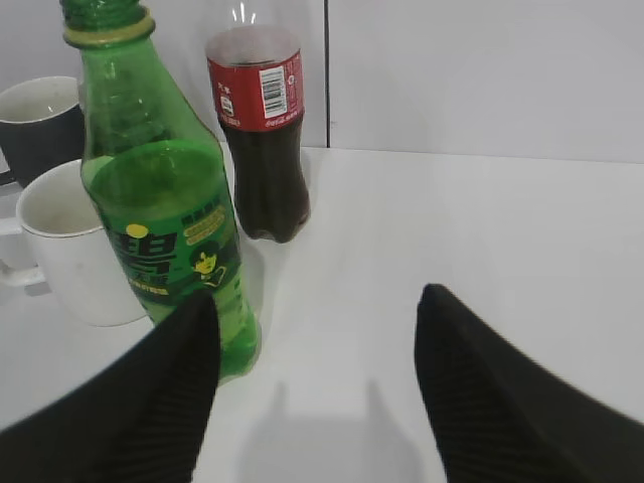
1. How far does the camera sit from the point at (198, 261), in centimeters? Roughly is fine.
24 centimeters
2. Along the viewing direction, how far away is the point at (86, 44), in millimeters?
176 millimeters
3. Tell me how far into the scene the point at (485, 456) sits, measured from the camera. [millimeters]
80 millimeters
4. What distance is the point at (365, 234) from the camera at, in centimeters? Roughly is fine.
40 centimeters
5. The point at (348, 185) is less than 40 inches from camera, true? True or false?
True
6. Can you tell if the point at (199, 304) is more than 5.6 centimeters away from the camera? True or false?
True
